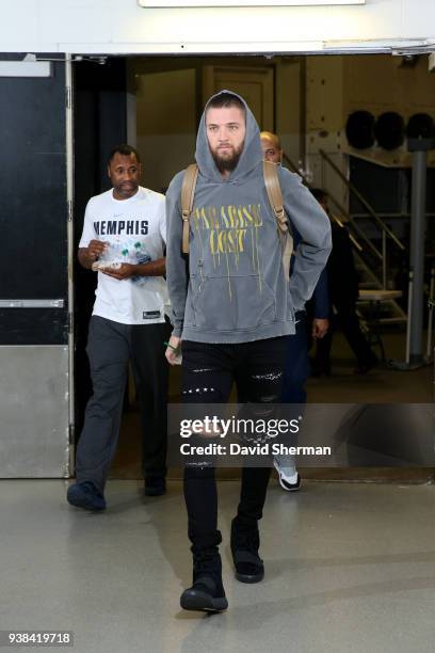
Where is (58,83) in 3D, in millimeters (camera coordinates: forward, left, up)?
(5891, 844, 1284)

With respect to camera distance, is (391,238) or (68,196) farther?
(391,238)

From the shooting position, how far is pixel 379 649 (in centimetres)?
365

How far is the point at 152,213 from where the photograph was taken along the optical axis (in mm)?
5531

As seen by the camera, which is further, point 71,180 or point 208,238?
point 71,180

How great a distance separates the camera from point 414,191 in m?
11.1

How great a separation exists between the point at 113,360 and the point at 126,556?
1.11m

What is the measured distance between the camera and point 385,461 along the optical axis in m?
6.55

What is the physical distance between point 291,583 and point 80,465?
58.5 inches

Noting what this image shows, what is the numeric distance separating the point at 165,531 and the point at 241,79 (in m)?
11.6

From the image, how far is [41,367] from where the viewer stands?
6.02m

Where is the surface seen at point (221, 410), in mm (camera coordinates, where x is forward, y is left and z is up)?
(4117, -14, -310)

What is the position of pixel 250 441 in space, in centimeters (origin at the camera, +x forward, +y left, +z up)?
(445, -13, -46)

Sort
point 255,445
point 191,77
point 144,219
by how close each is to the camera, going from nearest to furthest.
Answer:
1. point 255,445
2. point 144,219
3. point 191,77

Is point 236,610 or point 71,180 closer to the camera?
point 236,610

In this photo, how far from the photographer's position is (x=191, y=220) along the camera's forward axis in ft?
13.2

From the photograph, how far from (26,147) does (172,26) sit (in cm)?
101

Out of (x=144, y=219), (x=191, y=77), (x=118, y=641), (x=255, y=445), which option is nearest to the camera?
(x=118, y=641)

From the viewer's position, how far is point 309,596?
4195mm

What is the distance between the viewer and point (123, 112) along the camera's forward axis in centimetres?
727

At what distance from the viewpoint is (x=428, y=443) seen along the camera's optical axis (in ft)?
22.5

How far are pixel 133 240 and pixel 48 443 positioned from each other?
1287 mm

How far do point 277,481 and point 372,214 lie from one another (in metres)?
10.6
